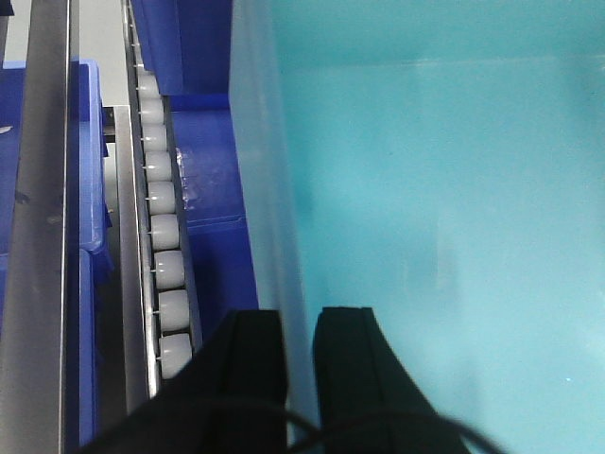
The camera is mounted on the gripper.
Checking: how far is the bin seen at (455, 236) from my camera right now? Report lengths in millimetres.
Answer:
About 209 mm
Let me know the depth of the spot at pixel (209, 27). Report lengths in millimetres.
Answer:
About 378 mm
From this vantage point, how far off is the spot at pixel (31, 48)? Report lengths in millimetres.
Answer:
About 447 mm
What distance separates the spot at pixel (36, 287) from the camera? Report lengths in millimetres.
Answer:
About 320 mm
